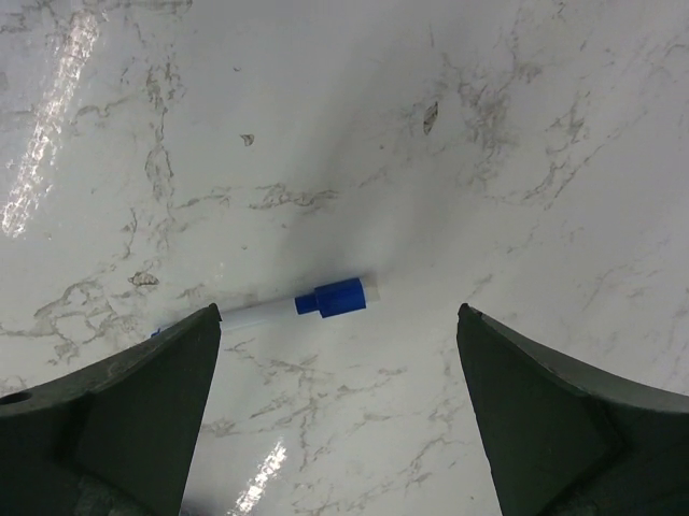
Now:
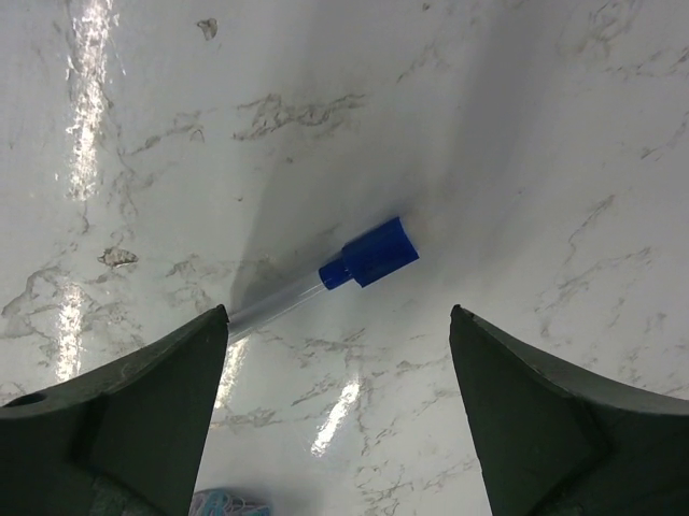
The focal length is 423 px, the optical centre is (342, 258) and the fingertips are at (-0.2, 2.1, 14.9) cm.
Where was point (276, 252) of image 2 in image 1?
[262, 289]
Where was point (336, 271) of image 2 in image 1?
[307, 301]
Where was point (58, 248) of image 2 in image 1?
[100, 267]
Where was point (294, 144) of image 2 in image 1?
[288, 216]
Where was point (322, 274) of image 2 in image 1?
[297, 302]
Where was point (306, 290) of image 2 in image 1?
[282, 313]
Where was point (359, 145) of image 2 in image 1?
[331, 223]
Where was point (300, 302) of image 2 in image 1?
[275, 324]
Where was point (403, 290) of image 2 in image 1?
[349, 328]
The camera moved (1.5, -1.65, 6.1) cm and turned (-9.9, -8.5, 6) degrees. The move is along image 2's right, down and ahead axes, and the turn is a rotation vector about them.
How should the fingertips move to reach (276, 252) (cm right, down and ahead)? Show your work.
In image 1: (262, 289)
Lens distortion: small
Without the rotation = (262, 289) rotated by (9.9, 8.5, -6) degrees = (325, 221)
Parallax in x = 325 − 276 = 49 px
Pixels from centre = 325 − 342 = -17 px
Depth = (focal length × move right − pixels from centre × move ahead) ÷ parallax = (423 × 1.5 − (-17) × 6.1) ÷ 49 = (634.5 − (-103.7)) ÷ 49 = 738.2 ÷ 49 = 15.1 cm
Right of the camera = (x − centre x) × depth ÷ focal length = (276 − 342) × 15.1 ÷ 423 = -2.4 cm
Down from the camera = (y − centre y) × depth ÷ focal length = (252 − 258) × 15.1 ÷ 423 = -0.2 cm
From the fingertips = (right, down, depth) − fingertips = (-2.4, -0.2, 15.1) − (-0.2, 2.1, 14.9) = (-2.2, -2.3, 0.2) cm
Is that point where the fingertips would close? no
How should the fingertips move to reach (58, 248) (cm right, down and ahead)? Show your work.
In image 1: (100, 267)
Lens distortion: small
Without the rotation = (100, 267) rotated by (9.9, 8.5, -6) degrees = (174, 216)
Parallax in x = 174 − 58 = 116 px
Pixels from centre = 174 − 342 = -168 px
Depth = (focal length × move right − pixels from centre × move ahead) ÷ parallax = (423 × 1.5 − (-168) × 6.1) ÷ 116 = (634.5 − (-1024.8)) ÷ 116 = 1659.3 ÷ 116 = 14.3 cm
Right of the camera ≈ -9.8 cm
Down from the camera ≈ -0.3 cm
From the fingertips = (right, down, depth) − fingertips = (-9.8, -0.3, 14.3) − (-0.2, 2.1, 14.9) = (-9.6, -2.4, -0.6) cm
Is that point where the fingertips would close? no
